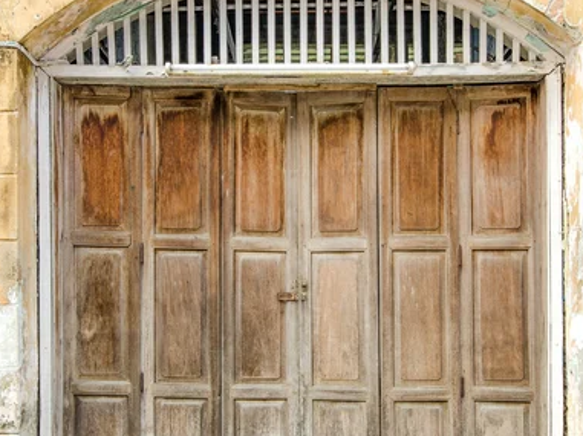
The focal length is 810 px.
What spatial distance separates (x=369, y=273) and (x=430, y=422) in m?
0.89

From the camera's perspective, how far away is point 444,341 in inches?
175

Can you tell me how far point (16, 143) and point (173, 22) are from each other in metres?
1.05

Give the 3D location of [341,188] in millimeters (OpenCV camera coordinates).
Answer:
(281, -161, 4540)

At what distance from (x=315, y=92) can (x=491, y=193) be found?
3.67ft

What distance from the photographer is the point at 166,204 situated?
454 cm

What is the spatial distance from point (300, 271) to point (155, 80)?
1.31 meters

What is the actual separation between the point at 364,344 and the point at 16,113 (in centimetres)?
220

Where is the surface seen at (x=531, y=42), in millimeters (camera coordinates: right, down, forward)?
(1250, -914, 4286)

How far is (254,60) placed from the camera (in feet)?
14.4

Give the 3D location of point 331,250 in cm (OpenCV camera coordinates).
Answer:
(22, 18, 450)

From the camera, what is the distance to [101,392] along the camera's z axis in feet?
14.6

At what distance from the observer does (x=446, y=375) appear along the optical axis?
4.42 meters

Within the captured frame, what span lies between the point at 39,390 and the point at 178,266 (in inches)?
38.8

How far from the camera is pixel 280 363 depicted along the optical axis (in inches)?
177

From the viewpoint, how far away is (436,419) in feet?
14.5

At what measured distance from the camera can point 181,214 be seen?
4528 millimetres

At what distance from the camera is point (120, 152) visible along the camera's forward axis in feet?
14.9
